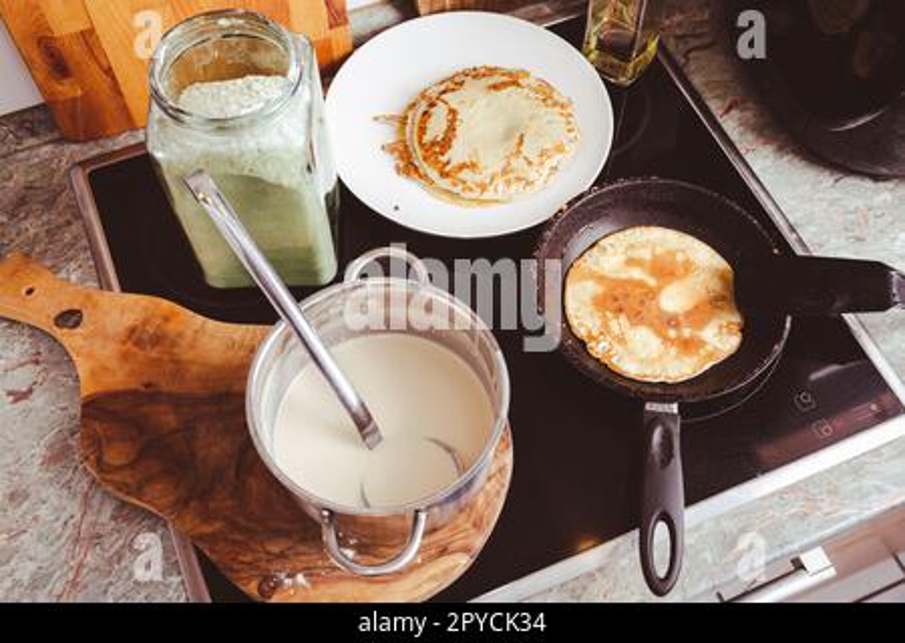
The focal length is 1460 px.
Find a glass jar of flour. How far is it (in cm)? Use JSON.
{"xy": [246, 143], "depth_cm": 109.7}
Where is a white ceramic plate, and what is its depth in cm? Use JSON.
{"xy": [433, 63], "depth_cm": 136.4}
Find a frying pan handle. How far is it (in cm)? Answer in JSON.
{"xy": [662, 495], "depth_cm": 111.1}
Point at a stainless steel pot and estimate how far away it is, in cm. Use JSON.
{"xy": [354, 322], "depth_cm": 113.5}
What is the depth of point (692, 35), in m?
1.432
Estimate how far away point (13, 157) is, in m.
1.348
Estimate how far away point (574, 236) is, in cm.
127.3
